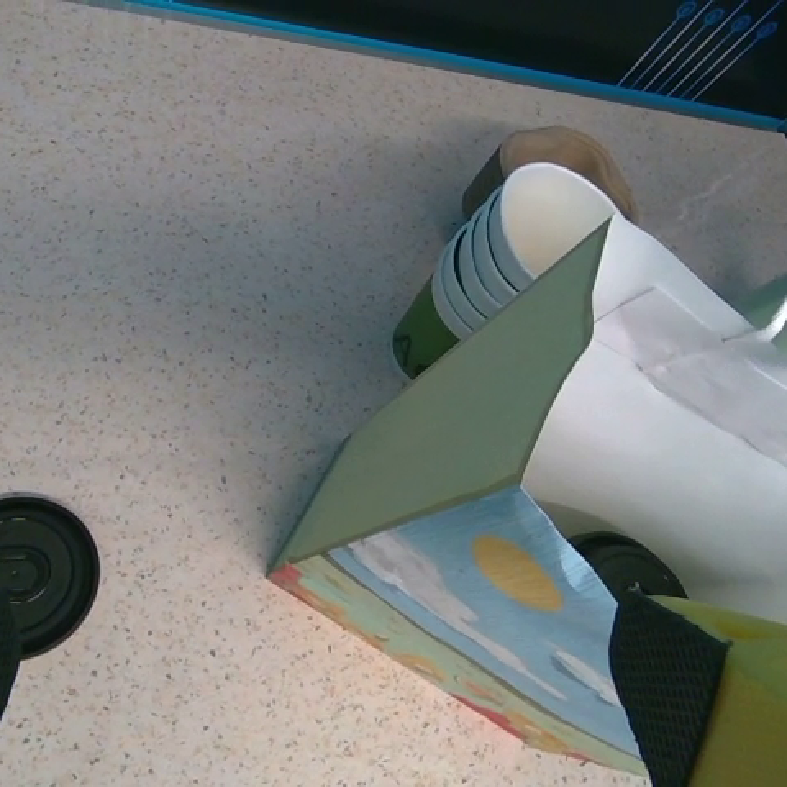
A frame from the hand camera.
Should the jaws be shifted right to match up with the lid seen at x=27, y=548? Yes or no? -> no
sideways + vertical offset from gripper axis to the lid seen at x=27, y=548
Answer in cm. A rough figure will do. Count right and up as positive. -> -16, -17
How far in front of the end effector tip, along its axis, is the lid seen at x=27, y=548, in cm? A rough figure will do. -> 21
